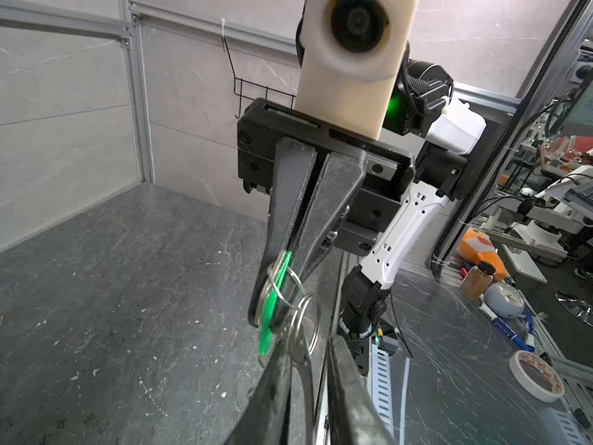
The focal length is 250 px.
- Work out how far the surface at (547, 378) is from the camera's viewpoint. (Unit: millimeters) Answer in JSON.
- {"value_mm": 523}
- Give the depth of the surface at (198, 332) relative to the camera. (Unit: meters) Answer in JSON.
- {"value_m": 0.500}
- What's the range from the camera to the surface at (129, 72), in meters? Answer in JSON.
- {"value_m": 0.735}
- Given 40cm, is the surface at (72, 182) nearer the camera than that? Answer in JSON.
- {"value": false}
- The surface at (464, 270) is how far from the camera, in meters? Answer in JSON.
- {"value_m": 0.793}
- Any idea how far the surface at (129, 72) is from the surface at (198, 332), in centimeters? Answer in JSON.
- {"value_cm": 71.5}
